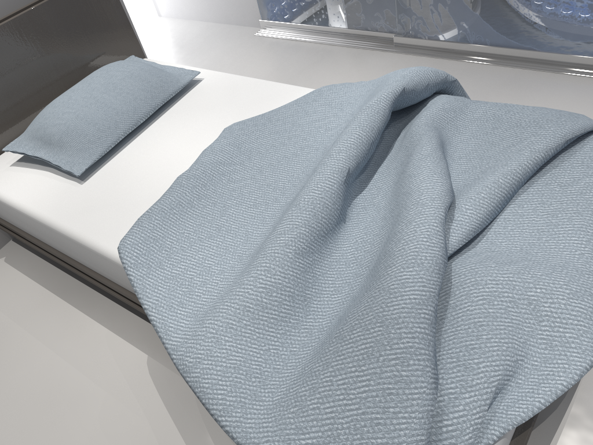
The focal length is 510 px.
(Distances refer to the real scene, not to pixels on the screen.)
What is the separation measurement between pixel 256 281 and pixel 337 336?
25 cm

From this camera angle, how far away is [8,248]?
233 cm

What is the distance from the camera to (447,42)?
9.01 ft

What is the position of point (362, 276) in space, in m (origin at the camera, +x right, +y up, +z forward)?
(0.16, -0.13, 1.21)

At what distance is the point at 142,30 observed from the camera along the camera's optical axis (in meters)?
3.95

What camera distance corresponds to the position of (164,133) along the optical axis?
6.41ft

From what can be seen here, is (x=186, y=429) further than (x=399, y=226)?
Yes

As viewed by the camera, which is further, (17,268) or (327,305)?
(17,268)

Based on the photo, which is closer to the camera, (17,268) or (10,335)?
(10,335)

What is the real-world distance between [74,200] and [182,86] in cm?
67

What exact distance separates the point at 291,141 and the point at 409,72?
16.9 inches

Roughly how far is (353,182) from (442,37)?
169cm

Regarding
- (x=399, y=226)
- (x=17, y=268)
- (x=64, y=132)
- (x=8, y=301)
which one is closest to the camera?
(x=399, y=226)

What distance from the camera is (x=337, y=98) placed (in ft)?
5.97

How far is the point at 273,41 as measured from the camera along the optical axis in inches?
132

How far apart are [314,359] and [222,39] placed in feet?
9.72

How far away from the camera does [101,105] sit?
6.36 ft

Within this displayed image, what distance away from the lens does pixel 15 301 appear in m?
2.08

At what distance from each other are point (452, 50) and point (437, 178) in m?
1.77

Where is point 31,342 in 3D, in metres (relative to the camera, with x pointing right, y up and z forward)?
(-0.98, -0.45, 1.90)

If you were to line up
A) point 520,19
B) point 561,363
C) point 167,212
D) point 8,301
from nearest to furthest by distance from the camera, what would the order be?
point 561,363, point 167,212, point 8,301, point 520,19

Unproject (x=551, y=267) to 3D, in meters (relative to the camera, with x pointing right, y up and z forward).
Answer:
(0.55, -0.10, 1.11)

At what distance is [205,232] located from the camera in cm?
145
